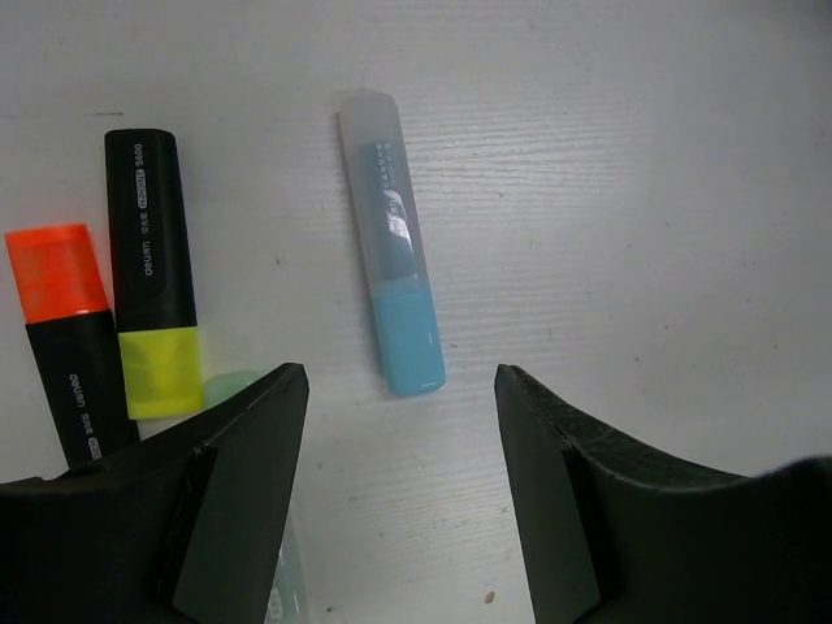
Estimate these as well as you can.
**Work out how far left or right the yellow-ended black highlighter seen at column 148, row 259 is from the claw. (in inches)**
left 3.6

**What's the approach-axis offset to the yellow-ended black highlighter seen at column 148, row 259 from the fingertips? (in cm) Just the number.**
4.9

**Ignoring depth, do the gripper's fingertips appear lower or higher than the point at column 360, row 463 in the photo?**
higher

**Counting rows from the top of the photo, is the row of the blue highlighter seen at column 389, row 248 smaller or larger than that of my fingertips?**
smaller

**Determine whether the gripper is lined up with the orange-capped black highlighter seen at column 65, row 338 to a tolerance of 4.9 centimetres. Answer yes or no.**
no

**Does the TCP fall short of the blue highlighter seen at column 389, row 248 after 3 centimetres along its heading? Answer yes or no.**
yes

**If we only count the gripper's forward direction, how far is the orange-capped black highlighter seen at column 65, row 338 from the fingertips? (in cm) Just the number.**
2.4

